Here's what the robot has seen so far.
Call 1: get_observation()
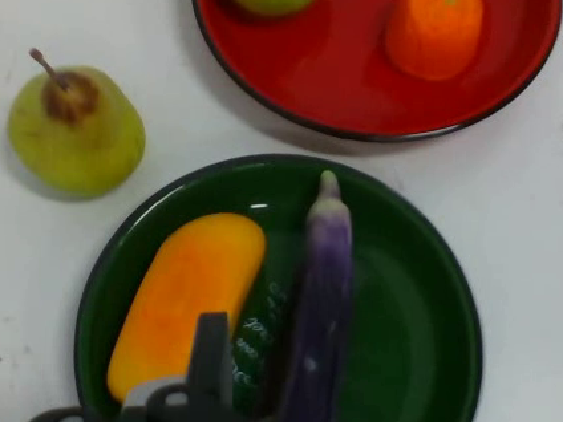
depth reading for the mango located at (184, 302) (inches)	16.5
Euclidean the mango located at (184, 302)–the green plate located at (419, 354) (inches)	5.5
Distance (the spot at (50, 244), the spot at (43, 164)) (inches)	2.1
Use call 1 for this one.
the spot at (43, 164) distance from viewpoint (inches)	17.9
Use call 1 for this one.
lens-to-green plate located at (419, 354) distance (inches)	18.0
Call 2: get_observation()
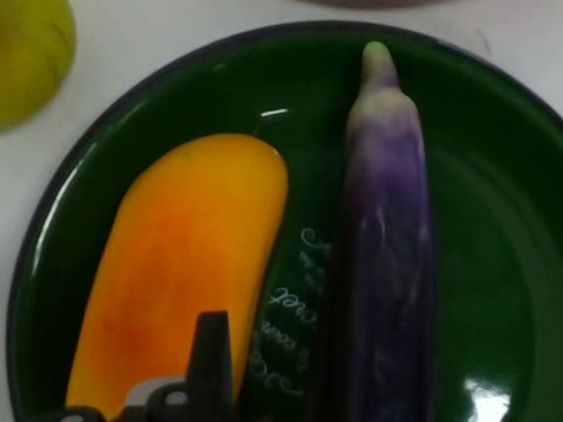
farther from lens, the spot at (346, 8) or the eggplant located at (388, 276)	spot at (346, 8)
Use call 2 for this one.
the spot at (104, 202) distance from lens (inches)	11.4
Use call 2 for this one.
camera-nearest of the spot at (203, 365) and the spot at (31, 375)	spot at (203, 365)
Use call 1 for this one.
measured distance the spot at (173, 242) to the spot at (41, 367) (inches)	4.1
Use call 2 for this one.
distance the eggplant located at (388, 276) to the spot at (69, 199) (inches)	4.5
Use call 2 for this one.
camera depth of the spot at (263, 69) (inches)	11.7
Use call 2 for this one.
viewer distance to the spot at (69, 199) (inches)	11.1
